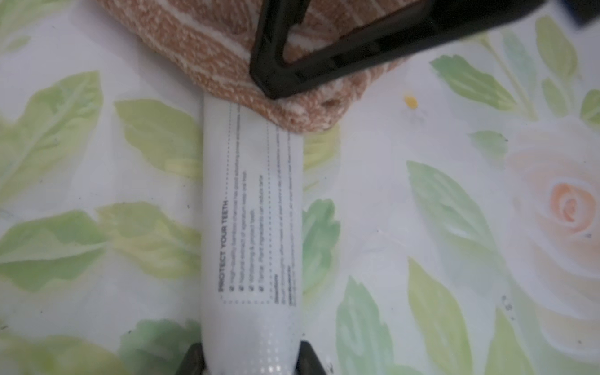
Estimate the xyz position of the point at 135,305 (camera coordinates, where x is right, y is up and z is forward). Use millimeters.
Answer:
(-53, -36, 90)

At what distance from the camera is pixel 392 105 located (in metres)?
0.159

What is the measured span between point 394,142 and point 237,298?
104 millimetres

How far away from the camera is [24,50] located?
10.5 centimetres

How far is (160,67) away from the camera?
0.400 feet

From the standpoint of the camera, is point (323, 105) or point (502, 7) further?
point (323, 105)

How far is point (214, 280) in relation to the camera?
8.6 centimetres

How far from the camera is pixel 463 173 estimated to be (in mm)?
158

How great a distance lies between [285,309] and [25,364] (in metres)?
0.077

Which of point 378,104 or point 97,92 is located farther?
point 378,104

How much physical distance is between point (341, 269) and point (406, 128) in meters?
0.076

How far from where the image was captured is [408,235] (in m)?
0.135

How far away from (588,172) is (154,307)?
224mm

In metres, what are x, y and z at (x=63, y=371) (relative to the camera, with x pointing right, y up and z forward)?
(-0.069, -0.051, 0.078)

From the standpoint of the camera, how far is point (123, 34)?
0.400ft

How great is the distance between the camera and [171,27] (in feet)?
0.357

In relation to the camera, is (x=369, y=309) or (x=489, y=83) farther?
(x=489, y=83)

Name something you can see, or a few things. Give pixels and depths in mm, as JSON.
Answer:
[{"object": "white toothpaste tube", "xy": [252, 219], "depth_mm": 96}, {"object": "flowered table", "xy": [438, 256], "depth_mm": 137}, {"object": "striped towel", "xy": [184, 5], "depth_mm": 112}]
